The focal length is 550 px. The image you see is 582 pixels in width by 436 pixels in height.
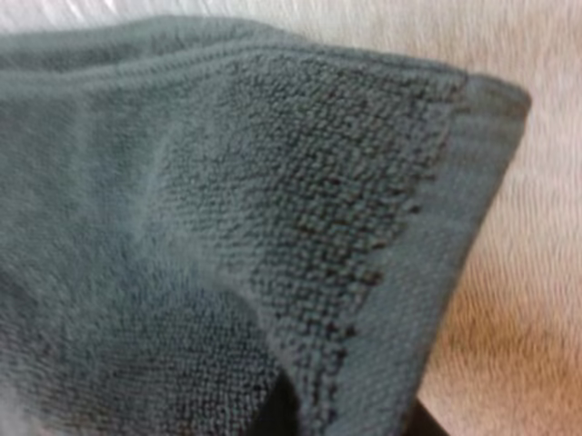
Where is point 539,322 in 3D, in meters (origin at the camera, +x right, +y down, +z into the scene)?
(0.093, 0.037, 0.216)

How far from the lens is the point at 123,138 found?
0.177 meters

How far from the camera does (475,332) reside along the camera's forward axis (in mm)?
215

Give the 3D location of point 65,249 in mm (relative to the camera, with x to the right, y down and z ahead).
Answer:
(-76, 7, 182)

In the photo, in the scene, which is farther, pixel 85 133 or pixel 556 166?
pixel 556 166

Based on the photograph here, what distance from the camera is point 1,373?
0.172 metres

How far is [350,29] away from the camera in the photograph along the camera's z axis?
203mm

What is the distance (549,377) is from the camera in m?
0.218

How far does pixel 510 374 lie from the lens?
8.55 inches

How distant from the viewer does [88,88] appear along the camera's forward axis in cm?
18.3

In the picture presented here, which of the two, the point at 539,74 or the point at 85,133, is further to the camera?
the point at 539,74

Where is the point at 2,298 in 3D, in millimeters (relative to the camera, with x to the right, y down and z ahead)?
(-94, 23, 178)

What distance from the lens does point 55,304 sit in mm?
178

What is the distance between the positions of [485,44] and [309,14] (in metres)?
0.065

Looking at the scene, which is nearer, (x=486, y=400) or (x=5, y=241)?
(x=5, y=241)

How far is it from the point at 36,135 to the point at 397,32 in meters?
0.132

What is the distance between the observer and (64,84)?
0.186 meters

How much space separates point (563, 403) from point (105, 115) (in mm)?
200

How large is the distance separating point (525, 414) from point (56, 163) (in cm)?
19.7

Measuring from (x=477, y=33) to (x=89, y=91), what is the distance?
0.453 feet

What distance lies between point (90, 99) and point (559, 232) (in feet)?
0.575
